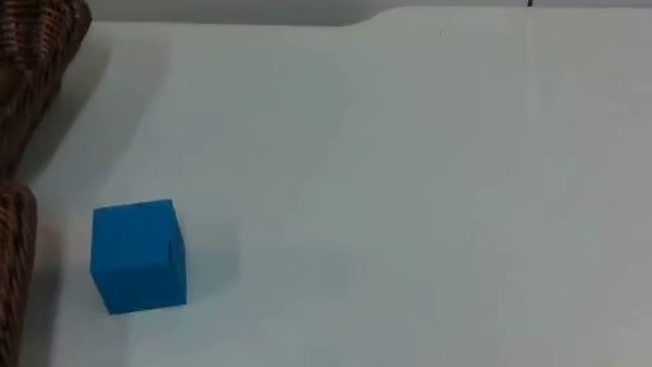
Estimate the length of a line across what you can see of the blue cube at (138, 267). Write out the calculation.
True size ≈ 6.9 cm
Edge pixels: (130, 203), (144, 310)
Apparent size = √((144 - 130)² + (310 - 203)²) = 108 px
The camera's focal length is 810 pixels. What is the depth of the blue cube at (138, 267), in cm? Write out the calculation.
Depth = focal length · true size / apparent size = 810 · 6.9 / 108 = 51.8 cm
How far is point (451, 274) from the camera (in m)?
0.53
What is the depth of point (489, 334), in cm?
49.9
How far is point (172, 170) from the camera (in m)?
0.60
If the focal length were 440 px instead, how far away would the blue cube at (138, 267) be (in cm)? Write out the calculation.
Depth = focal length · true size / apparent size = 440 · 6.9 / 108 = 28.1 cm
